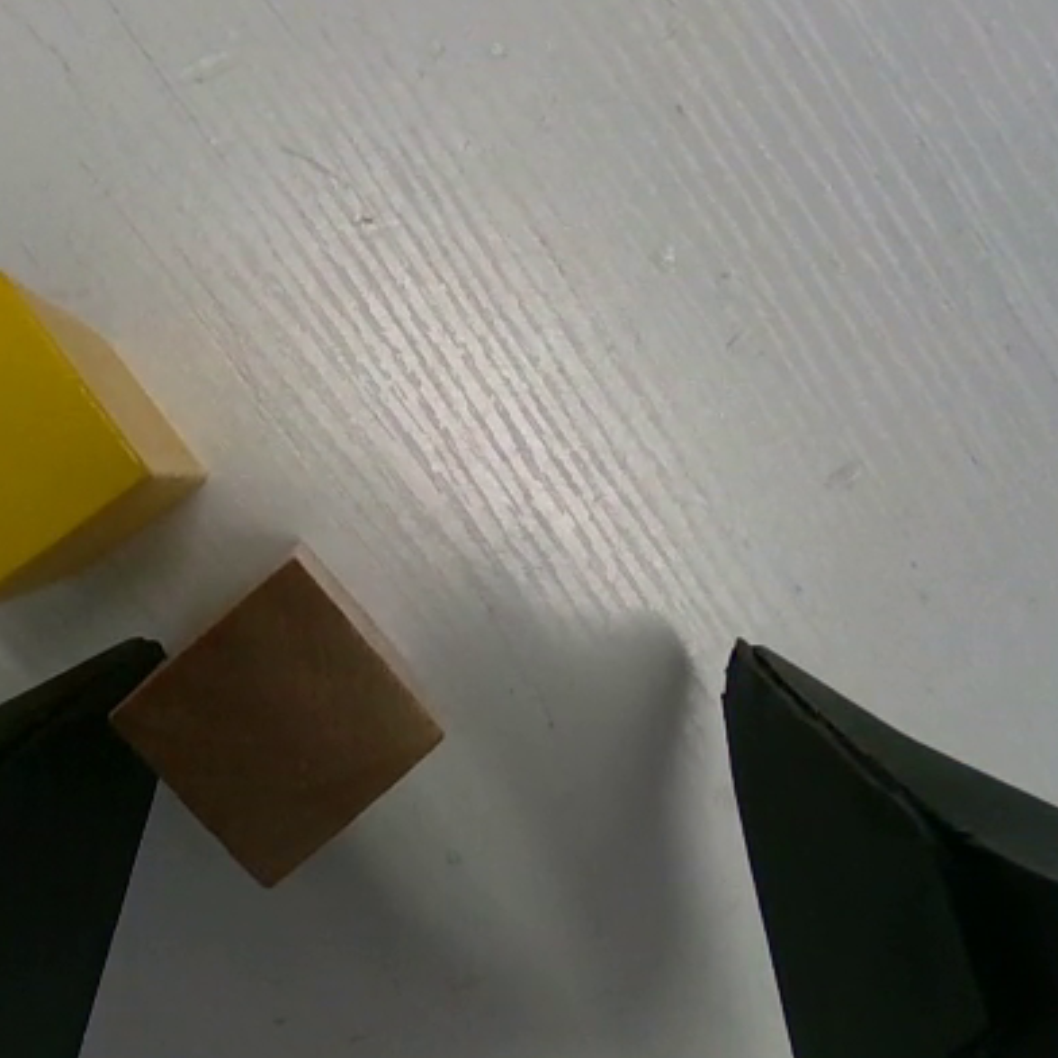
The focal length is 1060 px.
Operator: Does the width of the plain brown cube at (284, 711) fall short of 41 millimetres?
A) No
B) Yes
Robot: B
Operator: Camera stays still; the plain brown cube at (284, 711) moves. Right or left to be horizontally centred?
A) right
B) left
Robot: A
